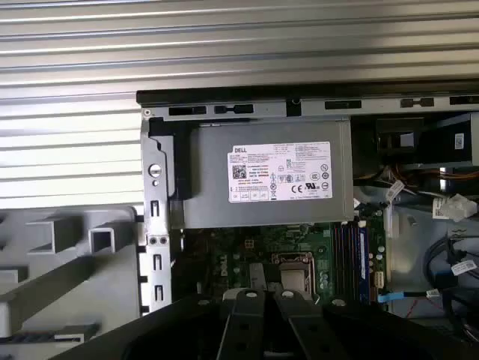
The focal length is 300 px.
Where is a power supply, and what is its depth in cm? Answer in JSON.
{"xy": [210, 203], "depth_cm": 22.3}
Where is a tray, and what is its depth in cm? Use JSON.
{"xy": [113, 301], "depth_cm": 37.7}
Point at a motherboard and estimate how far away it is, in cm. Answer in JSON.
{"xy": [225, 259], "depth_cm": 36.6}
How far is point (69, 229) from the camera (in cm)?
36.4
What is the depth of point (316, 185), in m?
0.223
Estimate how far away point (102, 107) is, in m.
0.376
